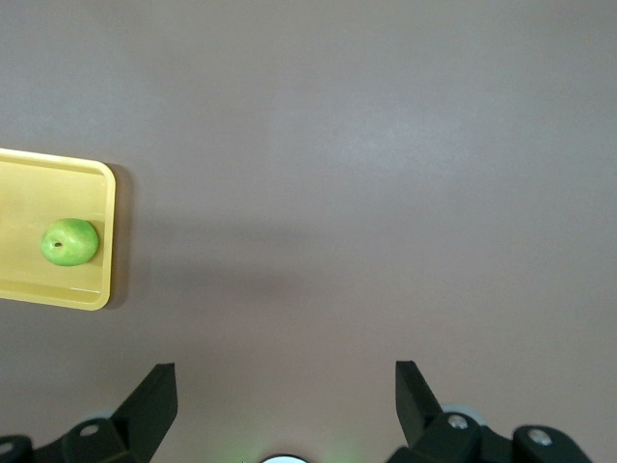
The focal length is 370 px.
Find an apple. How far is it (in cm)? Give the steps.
Pixel: (70, 241)
Opposite edges: (69, 218), (69, 265)
Size in the image = 265 - 218 = 47 px
Real size ≈ 7.8 cm
Depth = focal length * real size / size in the image = 370 * 7.8 / 47 = 61.4 cm
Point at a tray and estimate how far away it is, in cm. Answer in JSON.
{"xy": [58, 294], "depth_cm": 66.9}
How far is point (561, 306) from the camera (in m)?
0.645
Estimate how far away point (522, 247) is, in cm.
63.3
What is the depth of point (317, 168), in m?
0.630
